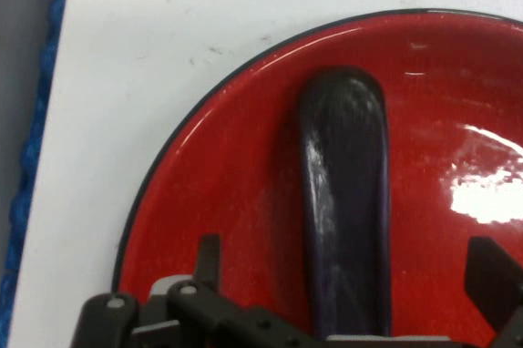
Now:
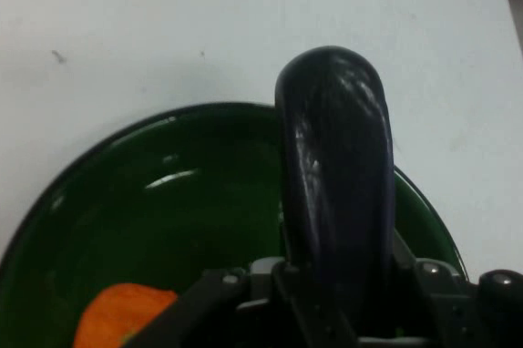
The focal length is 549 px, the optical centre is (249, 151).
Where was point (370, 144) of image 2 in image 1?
moved
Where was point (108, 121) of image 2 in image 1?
out of view
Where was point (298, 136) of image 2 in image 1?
moved
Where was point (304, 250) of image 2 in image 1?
moved
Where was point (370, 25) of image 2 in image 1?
out of view
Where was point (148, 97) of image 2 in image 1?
out of view
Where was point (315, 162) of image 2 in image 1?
moved
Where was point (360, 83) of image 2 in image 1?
moved
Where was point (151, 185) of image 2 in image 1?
out of view
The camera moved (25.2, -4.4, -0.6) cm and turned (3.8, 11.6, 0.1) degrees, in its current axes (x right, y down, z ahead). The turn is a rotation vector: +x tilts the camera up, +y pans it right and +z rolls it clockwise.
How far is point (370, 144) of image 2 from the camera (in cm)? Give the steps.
Same point in image 1: it moved, so can't triangulate
Depth: about 15.8 cm
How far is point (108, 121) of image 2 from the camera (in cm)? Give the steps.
Same point in image 1: out of view, so can't triangulate
Depth: about 31.4 cm
